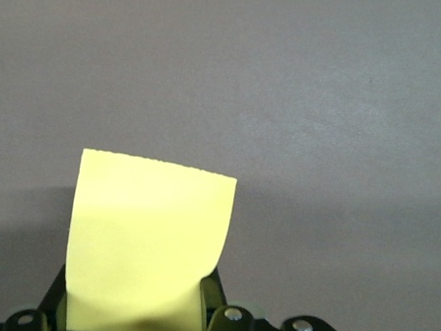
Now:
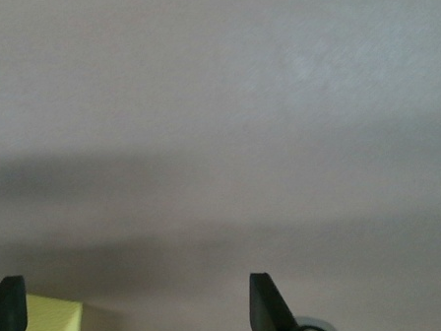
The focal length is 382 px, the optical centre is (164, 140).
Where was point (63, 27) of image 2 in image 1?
out of view
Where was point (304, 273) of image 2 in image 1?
out of view
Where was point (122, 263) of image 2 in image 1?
[245, 222]
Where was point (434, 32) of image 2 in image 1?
out of view
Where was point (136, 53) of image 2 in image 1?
[263, 2]
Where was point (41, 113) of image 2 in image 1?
[162, 57]
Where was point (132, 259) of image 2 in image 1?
[257, 218]
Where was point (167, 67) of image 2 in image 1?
[295, 17]
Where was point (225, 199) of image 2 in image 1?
[357, 152]
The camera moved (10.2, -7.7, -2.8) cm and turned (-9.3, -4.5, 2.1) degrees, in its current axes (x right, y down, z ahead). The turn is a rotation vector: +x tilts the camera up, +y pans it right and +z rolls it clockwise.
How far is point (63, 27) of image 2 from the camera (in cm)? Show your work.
Match in image 1: out of view, so can't triangulate
Estimated depth ≈ 26.4 cm
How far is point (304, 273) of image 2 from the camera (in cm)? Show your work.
Match in image 1: out of view, so can't triangulate
Estimated depth ≈ 26.1 cm
